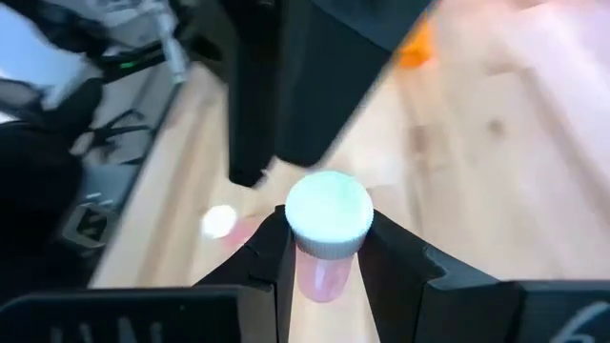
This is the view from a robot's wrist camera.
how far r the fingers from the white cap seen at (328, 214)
Roughly 2.2 centimetres
